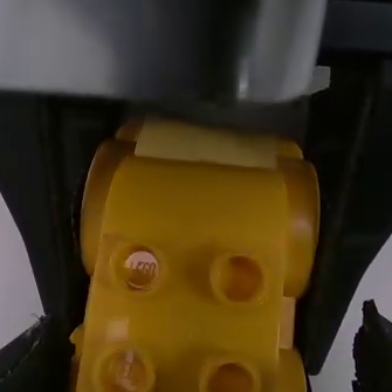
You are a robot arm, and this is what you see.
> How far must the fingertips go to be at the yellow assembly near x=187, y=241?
approx. 27 mm
